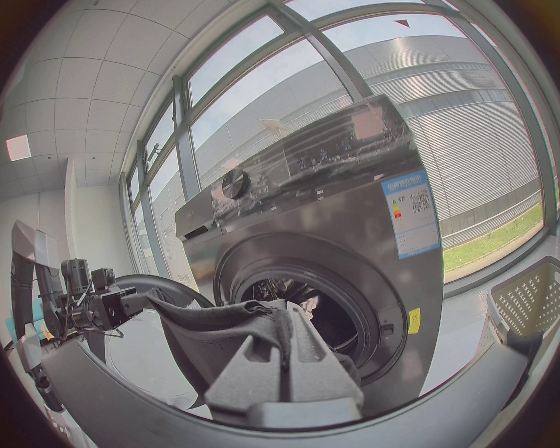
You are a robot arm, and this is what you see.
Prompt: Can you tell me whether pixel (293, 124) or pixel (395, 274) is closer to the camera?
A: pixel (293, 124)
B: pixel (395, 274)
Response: B

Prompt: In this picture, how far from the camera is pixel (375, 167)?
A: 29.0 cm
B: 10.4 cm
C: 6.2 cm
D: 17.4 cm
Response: D

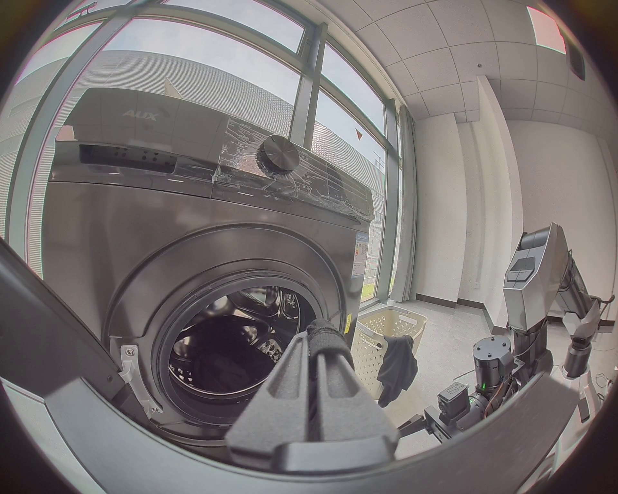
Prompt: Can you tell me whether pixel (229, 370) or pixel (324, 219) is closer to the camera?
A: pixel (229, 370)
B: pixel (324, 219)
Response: B

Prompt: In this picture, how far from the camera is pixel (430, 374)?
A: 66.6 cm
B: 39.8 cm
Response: A

